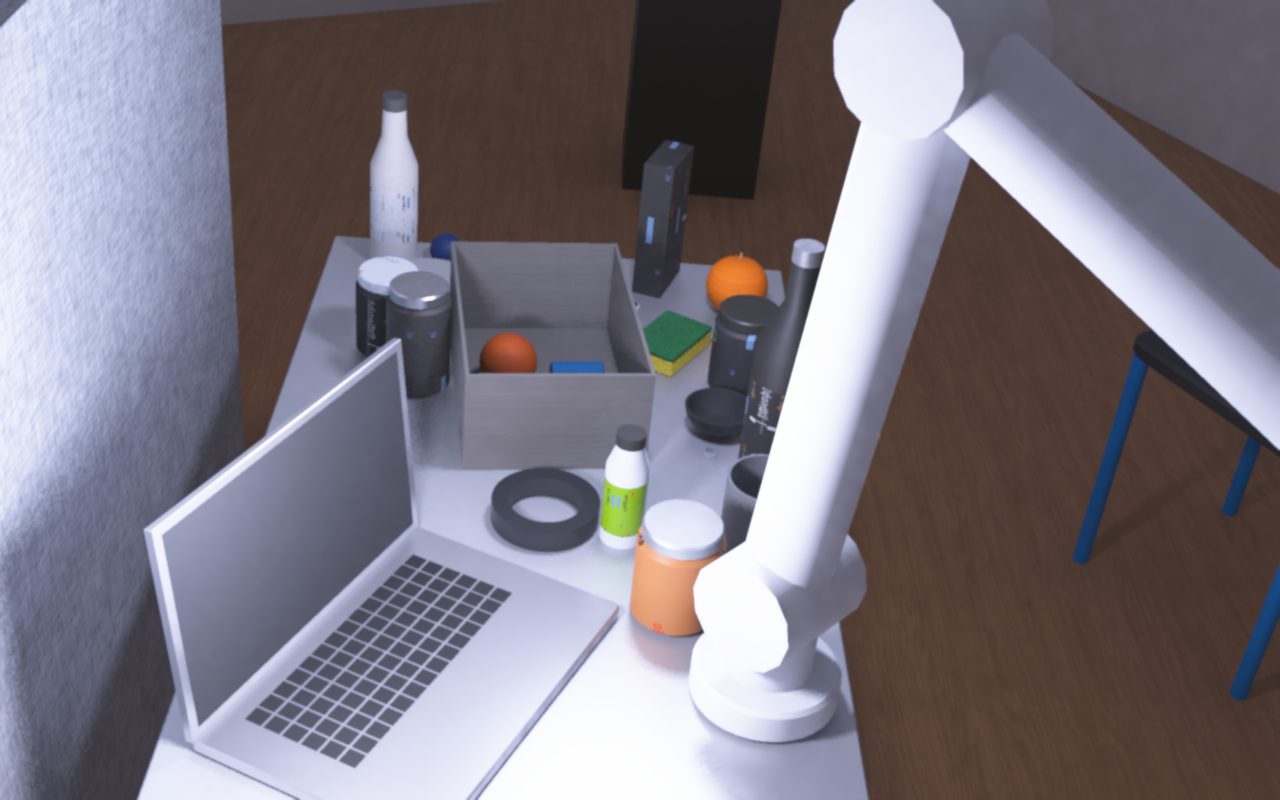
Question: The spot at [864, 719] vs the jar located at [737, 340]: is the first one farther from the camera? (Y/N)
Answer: Y

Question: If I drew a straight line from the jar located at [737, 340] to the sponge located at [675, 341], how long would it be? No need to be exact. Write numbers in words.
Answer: Twelve centimetres

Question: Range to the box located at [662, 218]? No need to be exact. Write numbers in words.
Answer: One hundred ninety-nine centimetres

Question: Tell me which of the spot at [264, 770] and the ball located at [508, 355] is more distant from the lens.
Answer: The ball located at [508, 355]

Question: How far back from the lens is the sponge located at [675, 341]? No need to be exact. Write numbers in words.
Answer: One hundred ninety-one centimetres

